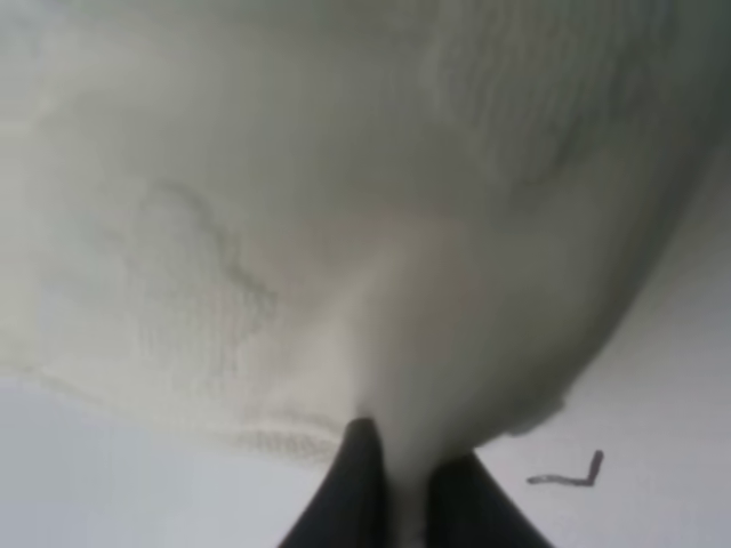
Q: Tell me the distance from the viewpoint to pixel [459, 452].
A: 4.1 inches.
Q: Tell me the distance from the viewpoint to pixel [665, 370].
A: 4.9 inches.
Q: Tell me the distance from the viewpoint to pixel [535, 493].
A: 5.5 inches.
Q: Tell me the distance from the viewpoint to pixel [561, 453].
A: 5.3 inches.
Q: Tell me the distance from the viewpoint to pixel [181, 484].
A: 6.6 inches.
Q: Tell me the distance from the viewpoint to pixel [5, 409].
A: 6.4 inches.
